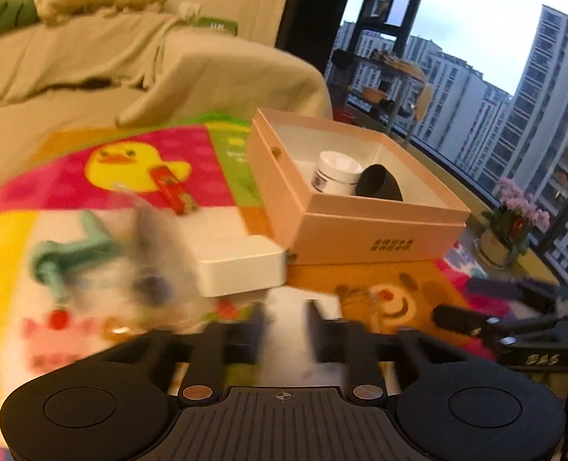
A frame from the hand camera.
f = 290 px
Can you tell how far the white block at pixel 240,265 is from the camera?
about 6.6 in
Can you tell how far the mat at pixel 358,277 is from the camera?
about 9.4 in
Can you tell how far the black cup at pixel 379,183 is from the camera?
about 12.8 in
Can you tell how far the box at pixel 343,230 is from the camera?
about 8.5 in
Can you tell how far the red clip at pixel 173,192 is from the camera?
about 9.9 in
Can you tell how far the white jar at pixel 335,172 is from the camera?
about 12.4 in
